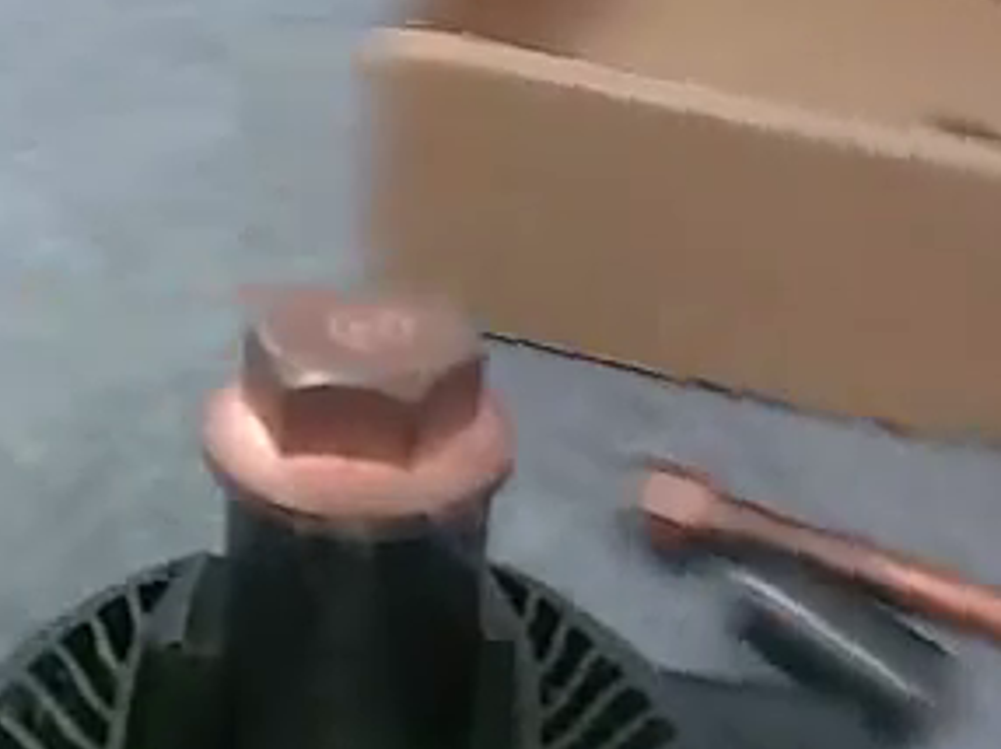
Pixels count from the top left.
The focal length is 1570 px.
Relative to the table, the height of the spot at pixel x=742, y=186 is 5.3 cm.
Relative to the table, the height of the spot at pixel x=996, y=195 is 6.3 cm.
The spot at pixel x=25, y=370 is 0.0 cm above the table.
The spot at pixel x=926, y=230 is 5.2 cm above the table.
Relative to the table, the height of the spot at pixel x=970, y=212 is 5.8 cm.
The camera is 23.3 cm above the table.
